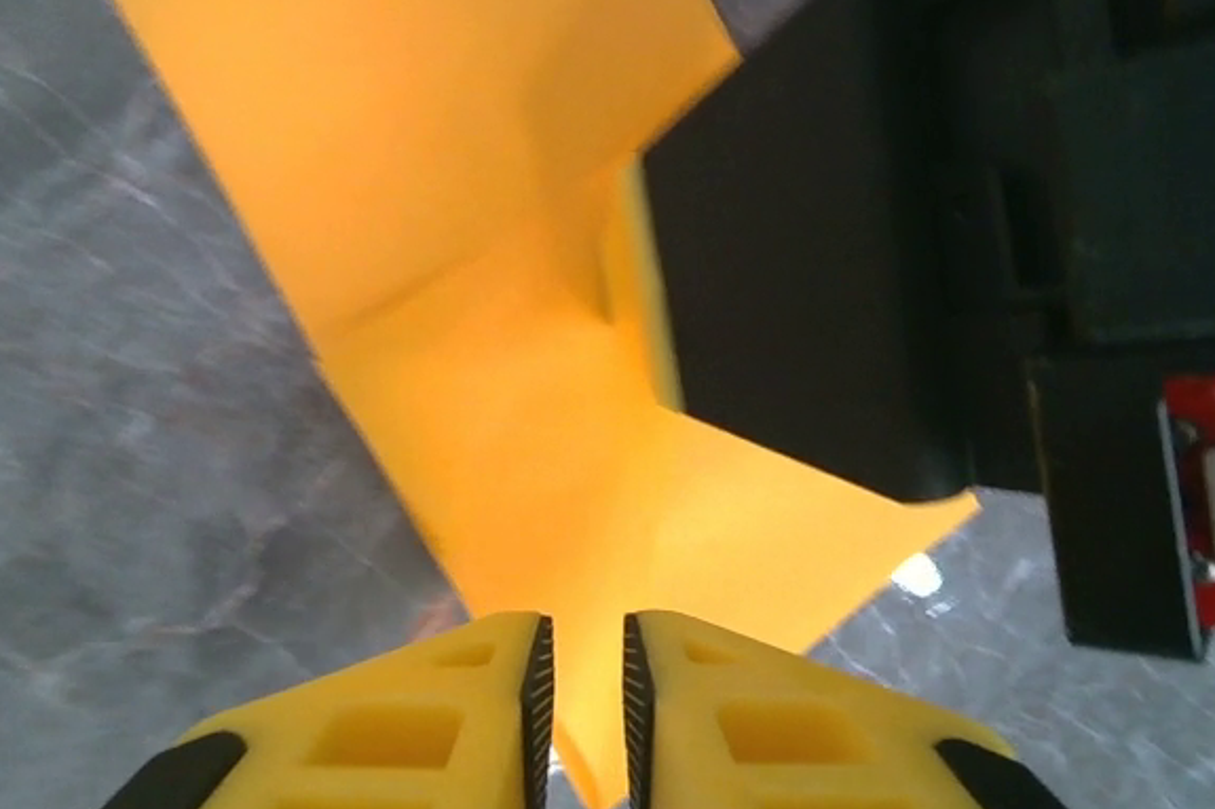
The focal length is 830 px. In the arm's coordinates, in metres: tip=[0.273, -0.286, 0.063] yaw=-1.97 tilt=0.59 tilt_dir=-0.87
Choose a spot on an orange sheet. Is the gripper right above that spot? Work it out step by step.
Orange sheet: at (415, 41)
Going straight down, the gripper lands at: (505, 564)
Gap right in the picture: about -0.015 m
Gap up in the picture: about 0.090 m
Picture right, in the arm's axes = (cos(yaw), sin(yaw)) = (cos(-1.97), sin(-1.97)) = (-0.389, -0.921)
Picture up, in the arm's axes = (-sin(yaw), cos(yaw)) = (0.921, -0.389)
Move = gap right * picture right + gap up * picture up = -0.015 * (-0.389, -0.921) + 0.090 * (0.921, -0.389) = (0.089, -0.021) m
New position = tip + move = (0.273, -0.286) + (0.089, -0.021) = (0.362, -0.307) m
Length of the move = sqrt(0.089^2 + (-0.021)^2) = 0.091 m
Lined up (within 0.02 m)? 0.091 >= 0.02, so no
